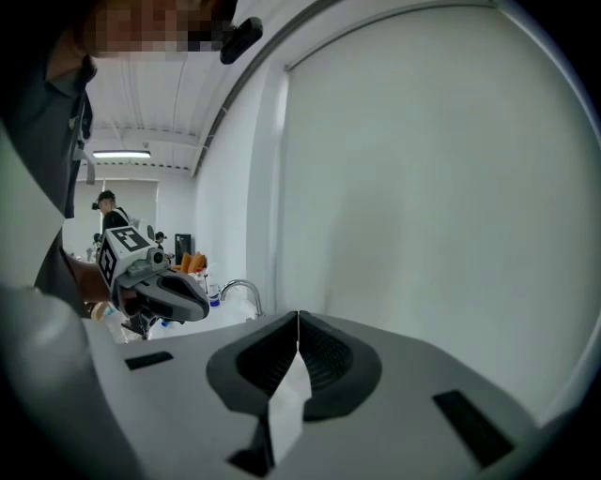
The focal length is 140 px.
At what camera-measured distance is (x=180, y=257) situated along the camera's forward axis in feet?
9.16

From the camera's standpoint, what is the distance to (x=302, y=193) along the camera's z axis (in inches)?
27.26

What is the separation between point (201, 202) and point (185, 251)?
5.484 feet

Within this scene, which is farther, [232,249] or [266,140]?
[232,249]

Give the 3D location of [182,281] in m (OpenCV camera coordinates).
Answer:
(-0.178, 0.063, 0.171)

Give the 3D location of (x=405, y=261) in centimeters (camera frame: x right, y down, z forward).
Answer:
(33.1, 6.8, 39.0)

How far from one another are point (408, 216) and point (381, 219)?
90 millimetres

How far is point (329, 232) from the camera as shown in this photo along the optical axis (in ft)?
1.95

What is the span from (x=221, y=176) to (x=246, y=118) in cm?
58.0

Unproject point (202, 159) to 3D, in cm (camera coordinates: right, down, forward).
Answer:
(-225.3, -182.7, 258.6)

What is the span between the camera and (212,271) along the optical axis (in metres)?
0.70

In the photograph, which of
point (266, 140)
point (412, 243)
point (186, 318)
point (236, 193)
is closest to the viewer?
point (186, 318)

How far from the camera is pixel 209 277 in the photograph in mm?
688

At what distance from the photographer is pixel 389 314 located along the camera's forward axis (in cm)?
41.9

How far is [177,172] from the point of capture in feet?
9.82

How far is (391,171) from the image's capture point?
405mm

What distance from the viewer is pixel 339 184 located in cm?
54.7

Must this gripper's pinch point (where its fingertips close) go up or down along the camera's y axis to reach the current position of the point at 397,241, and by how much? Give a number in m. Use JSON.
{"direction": "up", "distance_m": 0.048}

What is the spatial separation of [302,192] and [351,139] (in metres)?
0.33

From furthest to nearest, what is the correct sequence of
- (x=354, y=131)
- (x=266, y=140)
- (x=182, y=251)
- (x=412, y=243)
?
1. (x=182, y=251)
2. (x=266, y=140)
3. (x=354, y=131)
4. (x=412, y=243)

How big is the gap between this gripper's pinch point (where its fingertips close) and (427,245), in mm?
453

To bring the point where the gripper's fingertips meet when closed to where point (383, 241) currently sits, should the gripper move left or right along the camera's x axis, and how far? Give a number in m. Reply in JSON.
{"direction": "right", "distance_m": 0.285}

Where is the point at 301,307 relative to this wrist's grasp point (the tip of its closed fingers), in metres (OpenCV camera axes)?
(0.010, 0.312, 0.618)

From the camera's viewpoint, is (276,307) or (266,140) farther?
(276,307)

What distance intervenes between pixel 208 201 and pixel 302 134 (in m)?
1.54

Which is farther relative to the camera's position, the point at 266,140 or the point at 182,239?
the point at 182,239

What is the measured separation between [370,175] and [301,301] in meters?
0.67
